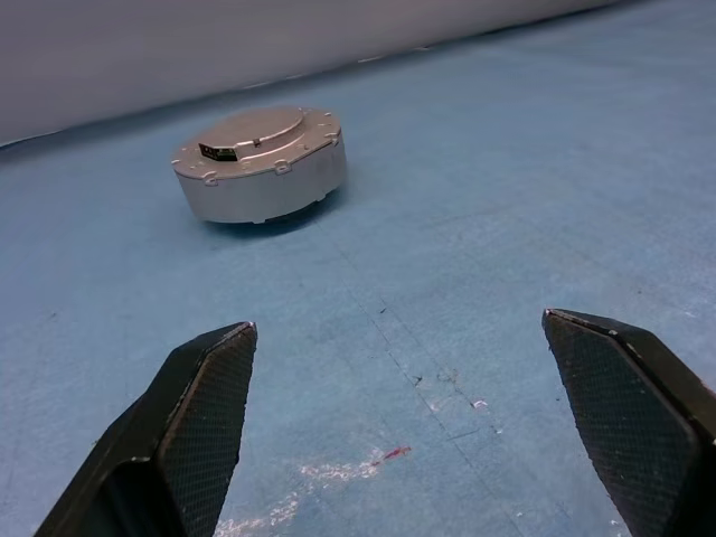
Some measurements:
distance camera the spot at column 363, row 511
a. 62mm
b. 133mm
b
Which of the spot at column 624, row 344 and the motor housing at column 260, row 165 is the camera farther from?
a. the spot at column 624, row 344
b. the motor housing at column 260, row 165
b
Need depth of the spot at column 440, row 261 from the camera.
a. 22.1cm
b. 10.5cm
a
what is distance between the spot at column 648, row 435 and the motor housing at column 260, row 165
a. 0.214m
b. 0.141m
a
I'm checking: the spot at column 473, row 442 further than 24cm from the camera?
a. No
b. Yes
a
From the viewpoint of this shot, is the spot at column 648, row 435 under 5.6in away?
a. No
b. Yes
b
